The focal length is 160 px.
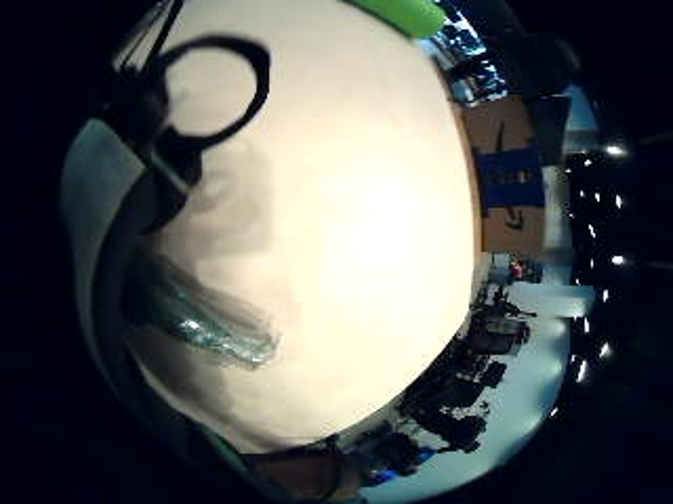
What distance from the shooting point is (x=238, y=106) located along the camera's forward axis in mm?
60

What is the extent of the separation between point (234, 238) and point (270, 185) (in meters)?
0.030

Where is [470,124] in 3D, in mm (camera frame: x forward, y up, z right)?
(305, 282, 349)

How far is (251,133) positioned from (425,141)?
144 millimetres

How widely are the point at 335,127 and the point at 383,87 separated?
6.9 centimetres

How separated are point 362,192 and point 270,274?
0.233ft

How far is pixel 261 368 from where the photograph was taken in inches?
2.98

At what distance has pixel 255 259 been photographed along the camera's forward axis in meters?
0.073

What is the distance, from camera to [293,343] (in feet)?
0.281

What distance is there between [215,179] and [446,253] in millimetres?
209

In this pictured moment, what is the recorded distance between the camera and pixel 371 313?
0.369 ft

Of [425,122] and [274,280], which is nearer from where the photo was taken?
[274,280]

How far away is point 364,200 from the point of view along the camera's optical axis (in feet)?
0.330

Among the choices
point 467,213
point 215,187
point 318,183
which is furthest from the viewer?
point 467,213

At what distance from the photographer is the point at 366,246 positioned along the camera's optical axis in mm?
104

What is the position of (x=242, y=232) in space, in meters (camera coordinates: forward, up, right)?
(0.069, -0.001, -0.045)

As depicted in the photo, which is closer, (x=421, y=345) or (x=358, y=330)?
(x=358, y=330)

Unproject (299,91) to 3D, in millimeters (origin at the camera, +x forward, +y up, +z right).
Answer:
(74, 80, -23)

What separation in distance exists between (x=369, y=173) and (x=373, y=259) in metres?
0.057

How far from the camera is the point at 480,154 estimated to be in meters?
0.312

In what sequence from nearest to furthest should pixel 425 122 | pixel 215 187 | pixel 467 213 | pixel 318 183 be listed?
pixel 215 187 → pixel 318 183 → pixel 425 122 → pixel 467 213

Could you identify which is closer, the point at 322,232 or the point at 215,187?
the point at 215,187

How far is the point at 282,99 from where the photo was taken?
0.231 ft
